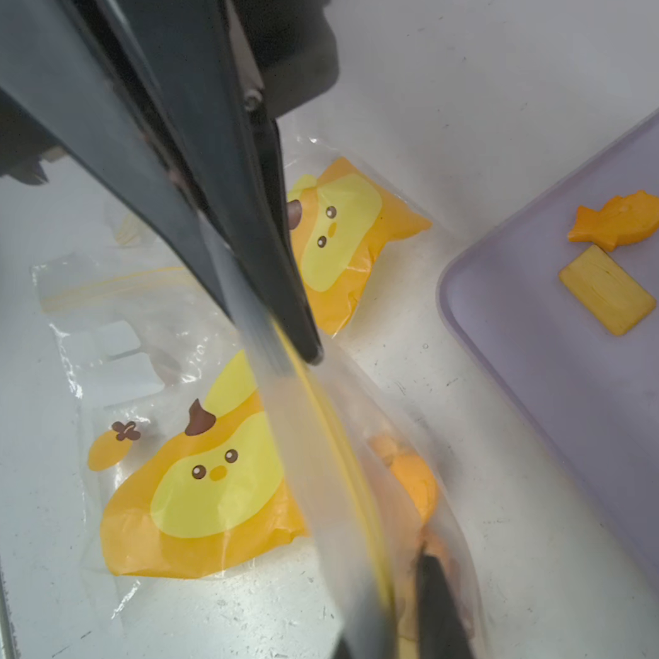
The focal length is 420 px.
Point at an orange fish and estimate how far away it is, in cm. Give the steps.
Location: (628, 218)
Endpoints: (610, 199), (622, 244)
Span in the image = √((622 - 610)² + (244 - 199)²) = 47 px
Actual span ≈ 3.4 cm
Depth = focal length × actual span / span in the image = 420 × 3.4 / 47 = 30.4 cm
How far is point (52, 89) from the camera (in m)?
0.078
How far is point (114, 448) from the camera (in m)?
0.287
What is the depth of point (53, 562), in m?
0.266
